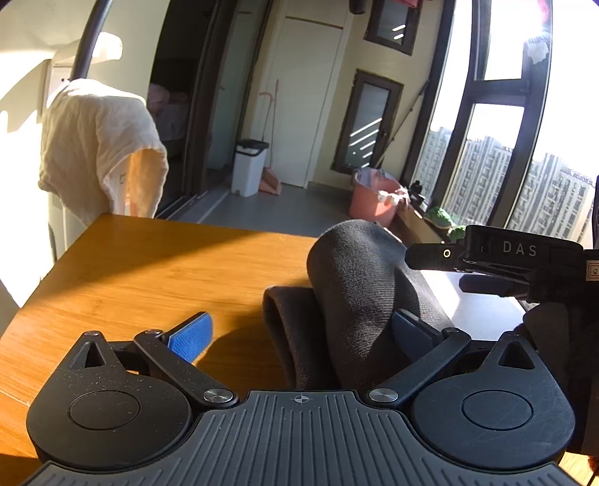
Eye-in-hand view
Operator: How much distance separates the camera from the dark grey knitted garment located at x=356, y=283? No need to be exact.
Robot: Roughly 16 cm.
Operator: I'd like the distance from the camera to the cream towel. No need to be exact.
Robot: Looks like 25 cm.
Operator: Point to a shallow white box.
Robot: The camera can't see the shallow white box from here.
